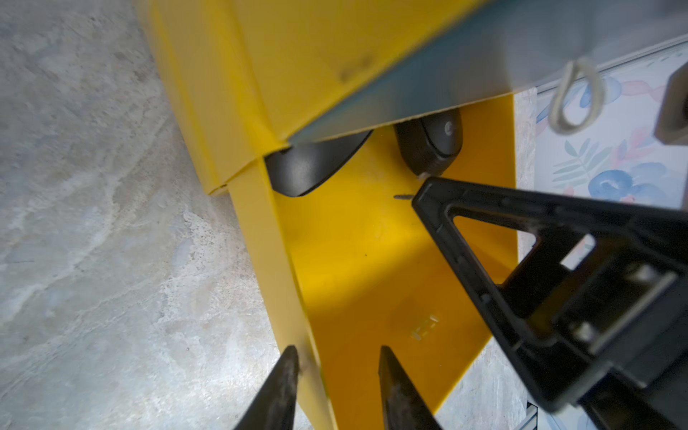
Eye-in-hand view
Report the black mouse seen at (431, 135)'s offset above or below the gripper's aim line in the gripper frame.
Up 5.9 centimetres.

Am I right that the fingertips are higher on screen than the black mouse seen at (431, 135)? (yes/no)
No.

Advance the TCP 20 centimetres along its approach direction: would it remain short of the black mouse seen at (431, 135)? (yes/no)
No.

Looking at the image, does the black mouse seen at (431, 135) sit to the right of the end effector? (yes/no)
Yes.

